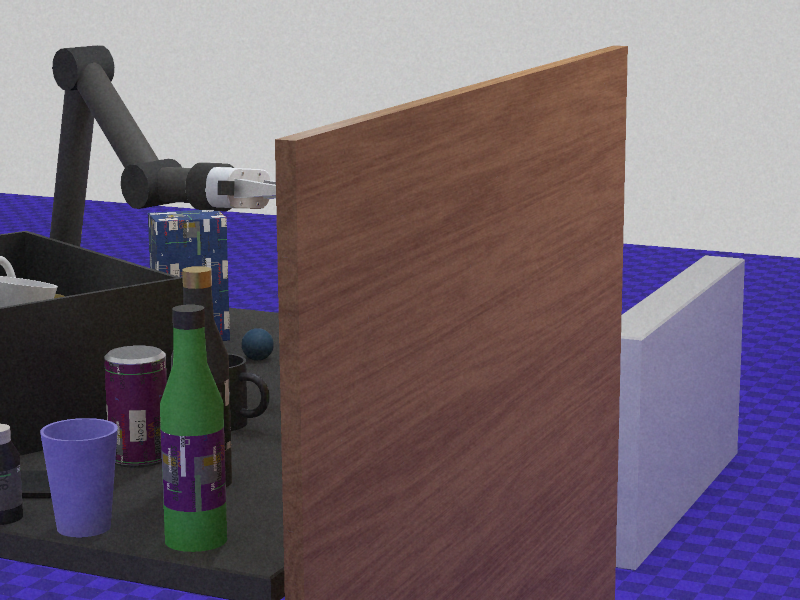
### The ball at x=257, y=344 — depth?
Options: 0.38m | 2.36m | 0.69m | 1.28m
2.36m

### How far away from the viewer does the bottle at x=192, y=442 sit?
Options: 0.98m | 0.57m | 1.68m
1.68m

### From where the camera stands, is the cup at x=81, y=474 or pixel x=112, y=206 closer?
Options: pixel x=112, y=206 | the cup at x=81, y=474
the cup at x=81, y=474

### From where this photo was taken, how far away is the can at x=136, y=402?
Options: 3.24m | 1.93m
1.93m

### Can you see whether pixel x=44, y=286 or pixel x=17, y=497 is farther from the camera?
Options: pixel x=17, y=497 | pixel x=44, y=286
pixel x=44, y=286

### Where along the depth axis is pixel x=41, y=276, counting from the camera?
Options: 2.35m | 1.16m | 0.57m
2.35m

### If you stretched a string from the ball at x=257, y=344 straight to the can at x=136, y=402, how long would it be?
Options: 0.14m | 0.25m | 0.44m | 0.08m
0.44m

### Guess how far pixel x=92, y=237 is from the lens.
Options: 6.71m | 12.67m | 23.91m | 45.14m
6.71m

